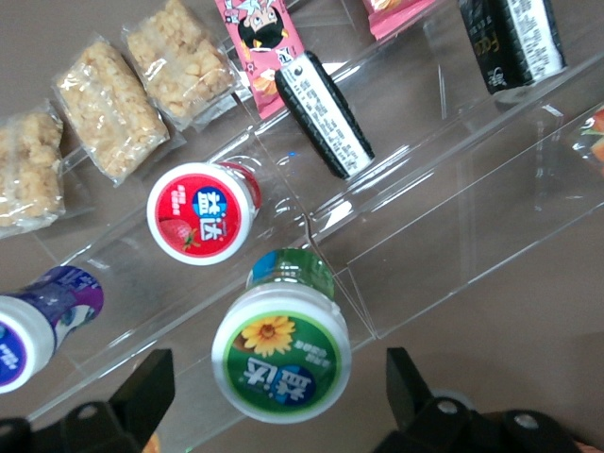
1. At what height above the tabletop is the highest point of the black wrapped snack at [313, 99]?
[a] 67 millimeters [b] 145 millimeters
b
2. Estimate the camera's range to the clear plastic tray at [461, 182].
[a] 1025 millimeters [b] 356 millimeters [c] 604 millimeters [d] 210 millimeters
b
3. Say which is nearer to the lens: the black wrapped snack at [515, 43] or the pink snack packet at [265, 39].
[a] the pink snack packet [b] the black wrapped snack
b
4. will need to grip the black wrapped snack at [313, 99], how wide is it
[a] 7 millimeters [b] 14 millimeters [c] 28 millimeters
c
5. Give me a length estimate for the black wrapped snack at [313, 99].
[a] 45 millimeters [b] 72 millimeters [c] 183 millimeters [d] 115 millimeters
b
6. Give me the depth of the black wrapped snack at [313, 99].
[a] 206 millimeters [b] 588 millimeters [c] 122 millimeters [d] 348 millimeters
a
